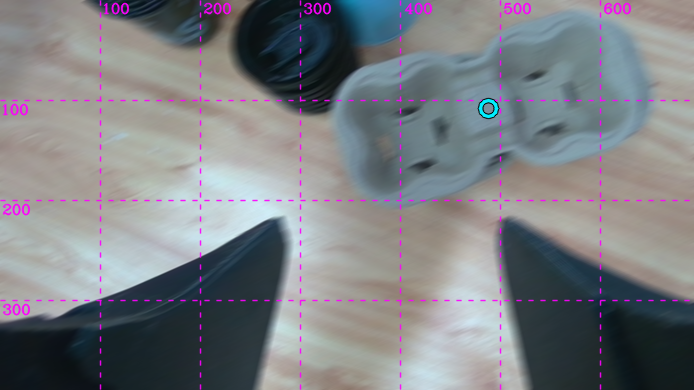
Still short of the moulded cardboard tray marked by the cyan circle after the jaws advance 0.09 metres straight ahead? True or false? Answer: True.
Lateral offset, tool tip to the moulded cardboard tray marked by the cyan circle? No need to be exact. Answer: Right: 0.07 metres.
